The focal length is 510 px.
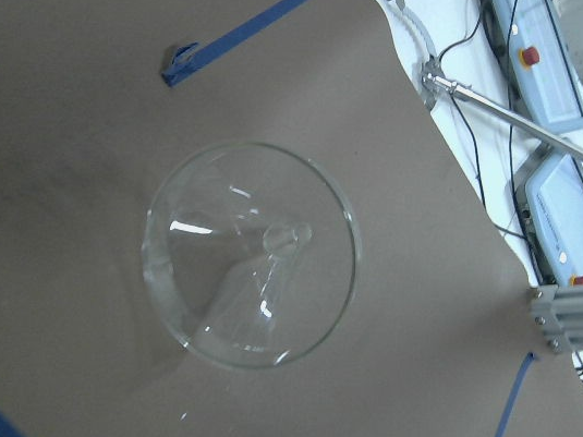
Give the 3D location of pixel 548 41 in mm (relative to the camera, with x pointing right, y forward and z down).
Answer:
(441, 863, -303)

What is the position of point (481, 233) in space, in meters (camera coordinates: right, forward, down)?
(0.180, 0.479, 0.015)

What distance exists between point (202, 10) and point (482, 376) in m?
0.369

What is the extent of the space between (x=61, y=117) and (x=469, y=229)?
35.7 cm

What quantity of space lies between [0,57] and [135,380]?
170 mm

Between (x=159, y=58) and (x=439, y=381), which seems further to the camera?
(x=439, y=381)

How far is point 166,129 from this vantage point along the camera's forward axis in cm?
29.4

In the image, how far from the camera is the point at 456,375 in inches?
16.39

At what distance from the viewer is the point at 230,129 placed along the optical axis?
0.323 metres

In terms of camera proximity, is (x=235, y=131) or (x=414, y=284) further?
(x=414, y=284)

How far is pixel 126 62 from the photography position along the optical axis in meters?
0.288

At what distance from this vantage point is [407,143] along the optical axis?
1.433 feet

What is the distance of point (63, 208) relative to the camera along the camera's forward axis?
0.248 meters

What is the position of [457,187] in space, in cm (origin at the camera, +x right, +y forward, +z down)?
(15.4, 46.9, -2.8)

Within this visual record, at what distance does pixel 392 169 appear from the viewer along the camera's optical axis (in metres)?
0.418

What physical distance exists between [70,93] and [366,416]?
27.2cm

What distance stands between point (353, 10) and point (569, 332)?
0.373 metres

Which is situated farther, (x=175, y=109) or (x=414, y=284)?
(x=414, y=284)

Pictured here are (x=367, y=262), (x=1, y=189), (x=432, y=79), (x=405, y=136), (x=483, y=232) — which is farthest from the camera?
(x=432, y=79)

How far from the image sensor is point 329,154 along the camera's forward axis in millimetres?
375

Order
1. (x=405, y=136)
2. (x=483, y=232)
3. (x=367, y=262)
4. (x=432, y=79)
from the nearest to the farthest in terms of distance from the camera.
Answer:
(x=367, y=262) → (x=405, y=136) → (x=483, y=232) → (x=432, y=79)

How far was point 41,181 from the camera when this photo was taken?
245mm

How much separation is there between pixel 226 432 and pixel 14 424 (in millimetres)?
106
